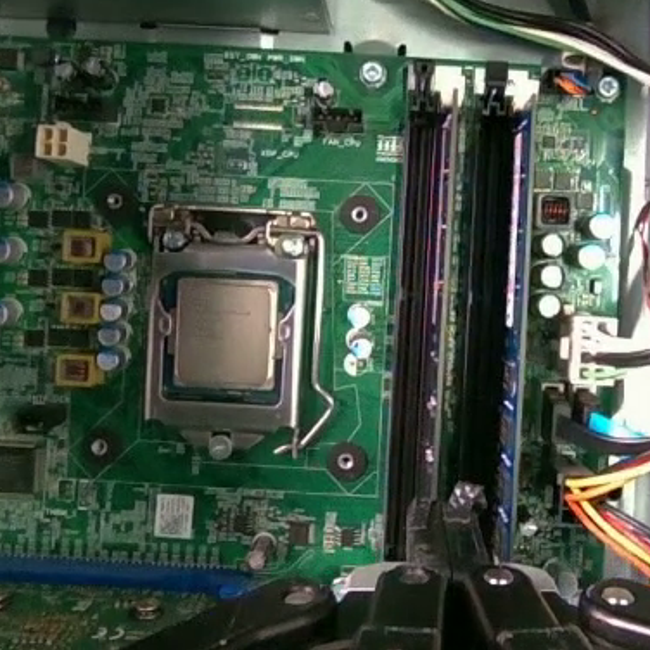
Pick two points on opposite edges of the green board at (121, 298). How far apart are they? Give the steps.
Actual size ~ 15.8 cm
Endpoints: (111, 558), (132, 43)
Size in the image = sqrt((132 - 111)**2 + (558 - 43)**2) = 515 px
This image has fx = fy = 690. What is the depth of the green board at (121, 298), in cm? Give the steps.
Depth = focal length * actual size / size in the image = 690 * 15.8 / 515 = 21.2 cm
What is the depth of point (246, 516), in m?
0.21
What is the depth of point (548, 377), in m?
0.20
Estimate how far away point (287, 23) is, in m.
0.21
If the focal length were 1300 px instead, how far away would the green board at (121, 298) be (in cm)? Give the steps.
Depth = focal length * actual size / size in the image = 1300 * 15.8 / 515 = 39.9 cm
